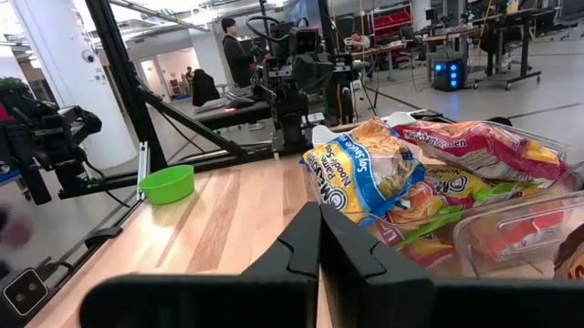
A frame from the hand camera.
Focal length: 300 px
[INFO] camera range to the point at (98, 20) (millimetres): 654
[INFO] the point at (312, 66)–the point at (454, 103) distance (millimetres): 4140
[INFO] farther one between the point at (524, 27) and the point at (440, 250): point at (524, 27)
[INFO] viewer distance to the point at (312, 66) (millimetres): 530
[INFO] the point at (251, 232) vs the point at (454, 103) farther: point at (454, 103)
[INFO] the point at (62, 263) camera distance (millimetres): 443
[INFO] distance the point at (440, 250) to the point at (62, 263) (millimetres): 520
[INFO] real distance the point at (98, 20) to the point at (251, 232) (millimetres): 599
